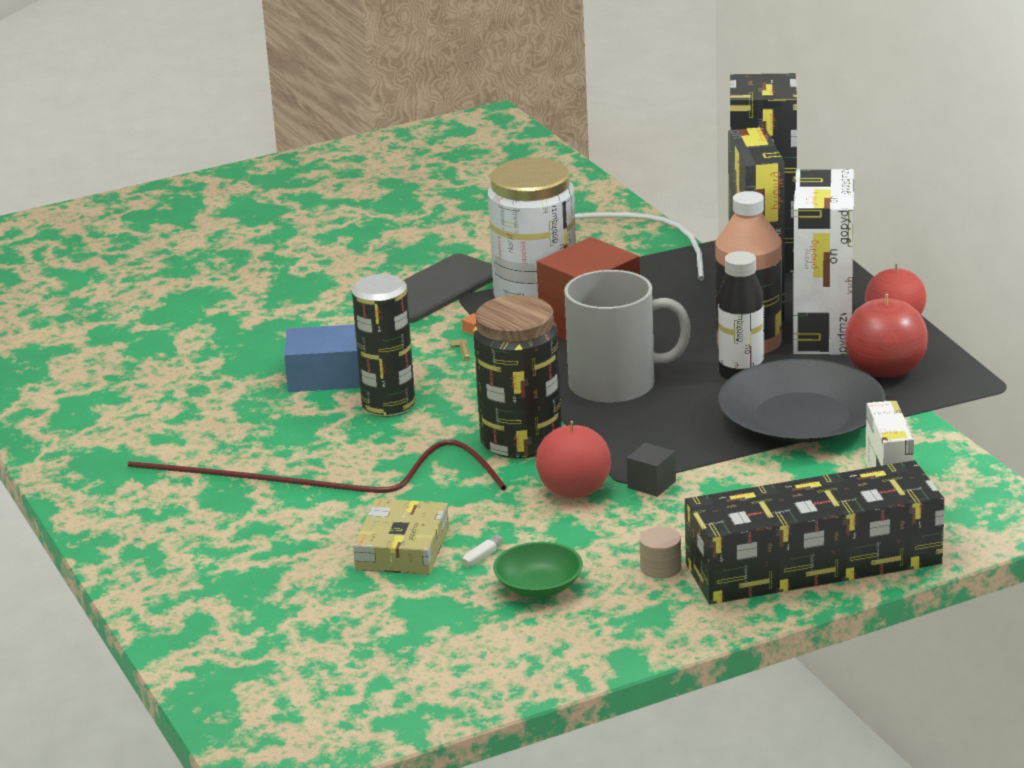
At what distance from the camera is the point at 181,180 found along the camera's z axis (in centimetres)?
308.6

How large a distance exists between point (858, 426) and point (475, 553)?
39.8 centimetres

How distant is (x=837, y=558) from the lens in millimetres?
2234

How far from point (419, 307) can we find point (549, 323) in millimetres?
350

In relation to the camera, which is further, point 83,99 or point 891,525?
point 83,99

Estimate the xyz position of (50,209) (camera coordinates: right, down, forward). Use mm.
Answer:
(-537, -203, 3030)

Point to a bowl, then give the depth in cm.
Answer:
(538, 568), 228.1 cm

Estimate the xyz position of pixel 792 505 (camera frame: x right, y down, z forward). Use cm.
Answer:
(24.1, 10.4, 223.2)

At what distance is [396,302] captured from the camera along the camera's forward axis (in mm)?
2490

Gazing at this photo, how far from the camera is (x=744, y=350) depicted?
255.6 cm

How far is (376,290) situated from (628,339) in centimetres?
24.9

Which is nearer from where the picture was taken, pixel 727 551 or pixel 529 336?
pixel 727 551

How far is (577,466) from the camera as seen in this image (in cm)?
235.5

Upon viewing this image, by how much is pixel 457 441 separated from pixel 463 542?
0.574ft

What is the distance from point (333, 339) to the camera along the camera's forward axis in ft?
8.556

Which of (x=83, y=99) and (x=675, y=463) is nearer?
(x=675, y=463)

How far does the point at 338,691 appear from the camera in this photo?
2139 millimetres

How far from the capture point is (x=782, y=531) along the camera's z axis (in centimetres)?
220.8
